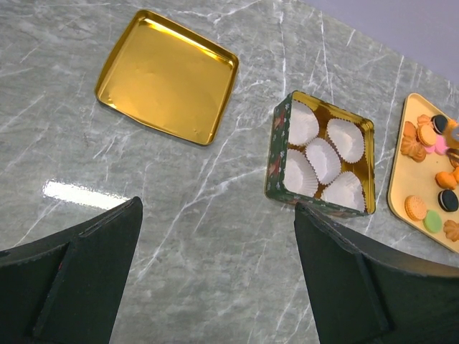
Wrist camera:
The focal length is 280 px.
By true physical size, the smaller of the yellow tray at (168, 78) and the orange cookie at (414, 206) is the orange cookie.
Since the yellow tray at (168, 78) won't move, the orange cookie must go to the left in the image to meet it.
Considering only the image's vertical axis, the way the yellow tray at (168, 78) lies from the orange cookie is up.
